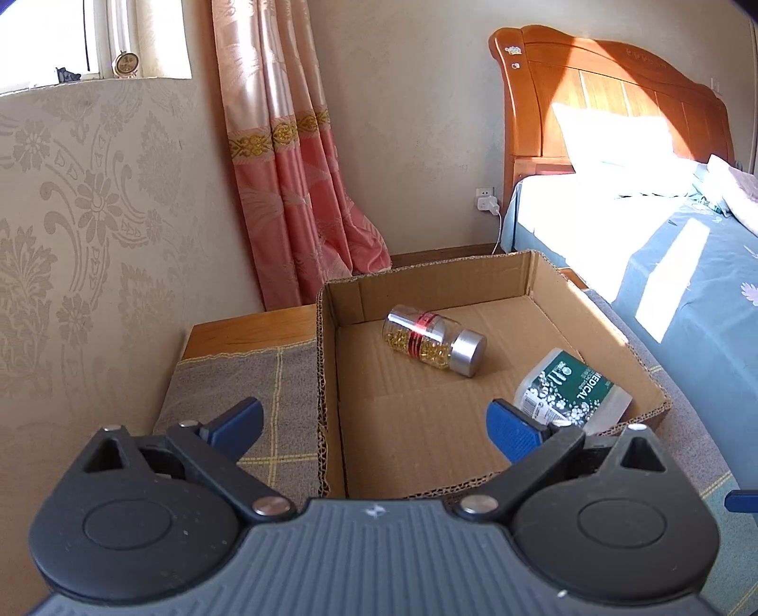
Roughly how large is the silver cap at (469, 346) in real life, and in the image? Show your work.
Real size ≈ 3.9 cm
Edges: (458, 372), (476, 332)
Size in pixels = √((476 − 458)² + (372 − 332)²) = 44 px
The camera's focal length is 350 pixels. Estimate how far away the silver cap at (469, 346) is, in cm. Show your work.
Distance from the camera = focal length × real size / size in pixels = 350 × 3.9 / 44 = 31.0 cm
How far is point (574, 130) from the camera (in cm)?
106.7
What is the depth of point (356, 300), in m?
0.386
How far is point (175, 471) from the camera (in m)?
0.078
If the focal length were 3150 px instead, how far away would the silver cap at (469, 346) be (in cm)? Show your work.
Distance from the camera = focal length × real size / size in pixels = 3150 × 3.9 / 44 = 279.2 cm
